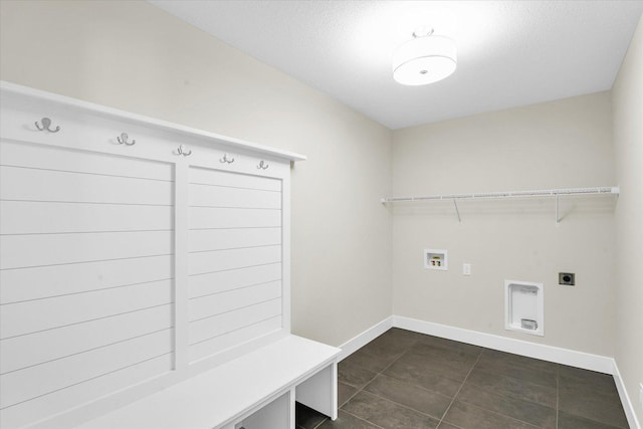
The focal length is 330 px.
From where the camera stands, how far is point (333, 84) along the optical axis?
2.64 m

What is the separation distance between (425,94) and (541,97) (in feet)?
3.39

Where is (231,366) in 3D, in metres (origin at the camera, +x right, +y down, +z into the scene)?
(-0.52, 0.88, 1.91)

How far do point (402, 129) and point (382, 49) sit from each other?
1.86 metres

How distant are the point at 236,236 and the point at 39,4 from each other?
1357 millimetres

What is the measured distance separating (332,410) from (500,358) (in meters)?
1.82

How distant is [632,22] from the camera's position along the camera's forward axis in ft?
5.86

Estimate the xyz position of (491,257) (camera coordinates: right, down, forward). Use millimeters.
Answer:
(1694, 430, 3256)

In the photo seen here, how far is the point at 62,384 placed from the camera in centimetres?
133

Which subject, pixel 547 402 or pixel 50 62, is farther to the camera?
pixel 547 402

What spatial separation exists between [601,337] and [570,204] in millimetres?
1133

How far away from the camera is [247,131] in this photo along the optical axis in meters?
2.17

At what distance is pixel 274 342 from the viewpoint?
88.0 inches

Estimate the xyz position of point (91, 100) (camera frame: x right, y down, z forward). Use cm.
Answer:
(-102, -51, 146)

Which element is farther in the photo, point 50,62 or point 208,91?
point 208,91

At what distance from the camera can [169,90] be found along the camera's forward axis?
1.74 meters

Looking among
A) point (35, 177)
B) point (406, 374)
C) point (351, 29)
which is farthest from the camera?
point (406, 374)

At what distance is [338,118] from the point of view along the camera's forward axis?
2982 mm

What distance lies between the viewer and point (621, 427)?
2016 mm

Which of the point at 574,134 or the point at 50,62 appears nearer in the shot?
the point at 50,62

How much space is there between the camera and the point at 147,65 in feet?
5.41

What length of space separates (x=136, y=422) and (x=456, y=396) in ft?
6.78

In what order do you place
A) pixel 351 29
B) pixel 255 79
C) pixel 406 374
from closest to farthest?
pixel 351 29 → pixel 255 79 → pixel 406 374
